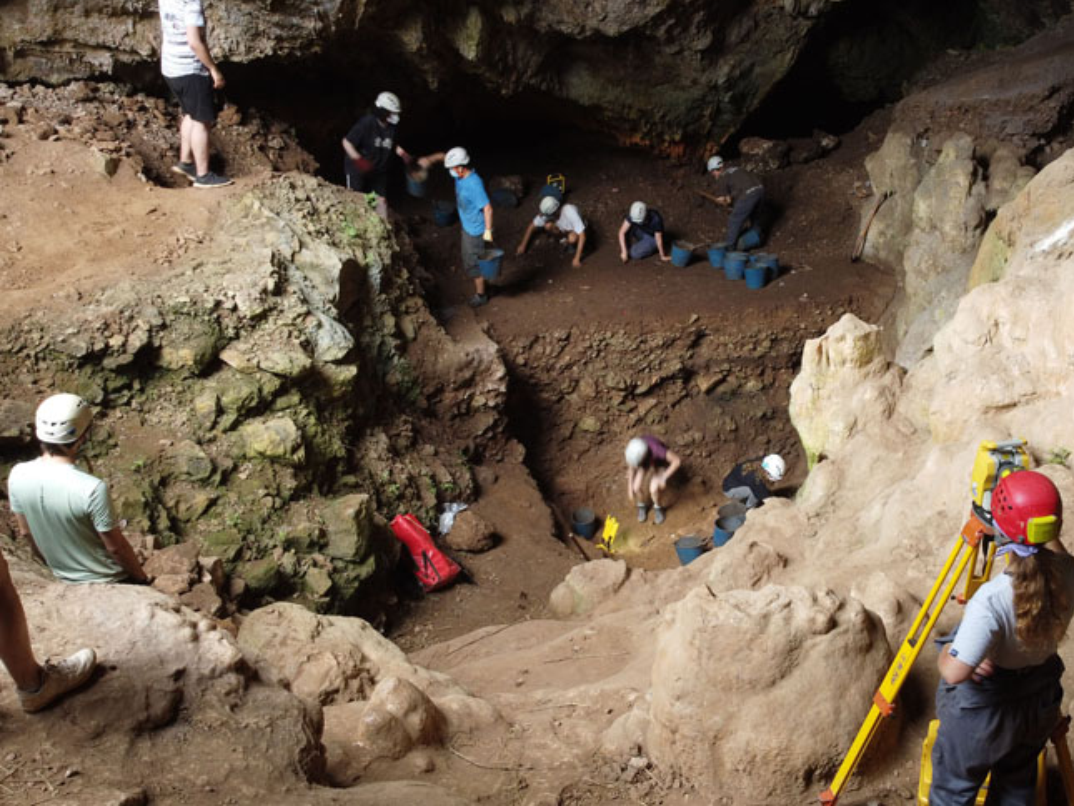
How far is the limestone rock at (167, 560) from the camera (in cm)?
592.6
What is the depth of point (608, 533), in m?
9.461
